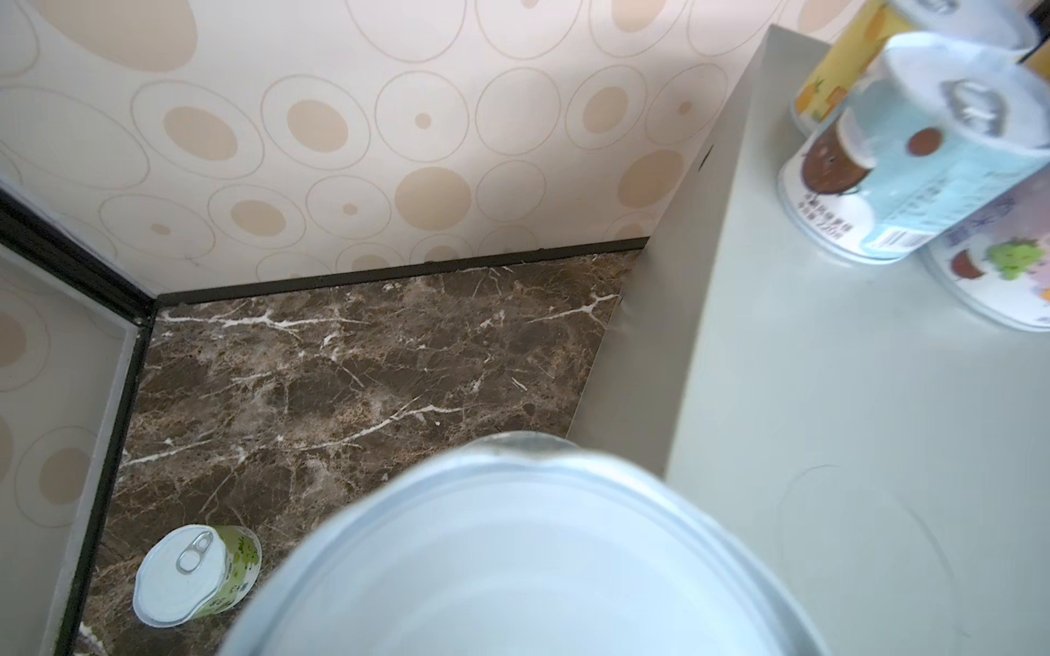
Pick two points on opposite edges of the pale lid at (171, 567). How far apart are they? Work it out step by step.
Physical size ≈ 7.2 cm
Edges: (152, 548), (204, 602)
Apparent size = sqrt((204 - 152)^2 + (602 - 548)^2) = 75 px
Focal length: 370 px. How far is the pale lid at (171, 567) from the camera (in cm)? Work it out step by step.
Distance from the camera = focal length * physical size / apparent size = 370 * 7.2 / 75 = 35.5 cm
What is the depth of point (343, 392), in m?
0.481
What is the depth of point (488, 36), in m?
0.363
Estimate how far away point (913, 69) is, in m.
0.150
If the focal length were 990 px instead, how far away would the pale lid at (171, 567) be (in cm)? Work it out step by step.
Distance from the camera = focal length * physical size / apparent size = 990 * 7.2 / 75 = 95.0 cm
